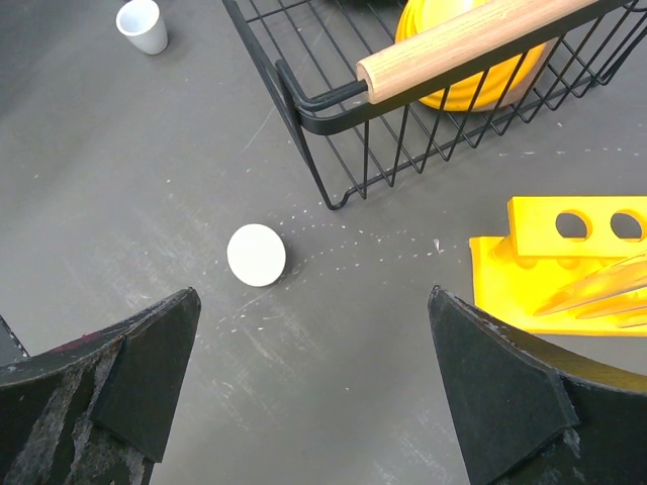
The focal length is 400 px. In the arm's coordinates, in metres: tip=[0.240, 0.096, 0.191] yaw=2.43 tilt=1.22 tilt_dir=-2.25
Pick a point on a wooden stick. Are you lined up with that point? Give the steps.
Wooden stick: pixel (439, 50)
Where the gripper would land if lowered straight down: (333, 346)
Gap right in the image: about 0.052 m
Gap up in the image: about 0.098 m
Image right, in the arm's axes = (cos(yaw), sin(yaw)) = (cos(2.43), sin(2.43)) = (-0.757, 0.653)
Image up, in the arm's axes = (-sin(yaw), cos(yaw)) = (-0.653, -0.757)
Move = gap right * image right + gap up * image up = 0.052 * (-0.757, 0.653) + 0.098 * (-0.653, -0.757) = (-0.103, -0.040) m
New position = tip + move = (0.240, 0.096) + (-0.103, -0.040) = (0.137, 0.056) m
Distance to move = sqrt((-0.103)^2 + (-0.040)^2) = 0.110 m
Lined up (within 0.02 m)? 0.110 >= 0.02, so no
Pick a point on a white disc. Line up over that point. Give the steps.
White disc: pixel (255, 250)
Where the gripper would land if lowered straight down: (333, 346)
Gap right in the image: about -0.064 m
Gap up in the image: about 0.078 m
Image right, in the arm's axes = (cos(yaw), sin(yaw)) = (cos(2.43), sin(2.43)) = (-0.757, 0.653)
Image up, in the arm's axes = (-sin(yaw), cos(yaw)) = (-0.653, -0.757)
Move = gap right * image right + gap up * image up = -0.064 * (-0.757, 0.653) + 0.078 * (-0.653, -0.757) = (-0.002, -0.101) m
New position = tip + move = (0.240, 0.096) + (-0.002, -0.101) = (0.238, -0.005) m
Distance to move = sqrt((-0.002)^2 + (-0.101)^2) = 0.101 m
Lined up before moving (within 0.02 m)? 0.101 >= 0.02, so no
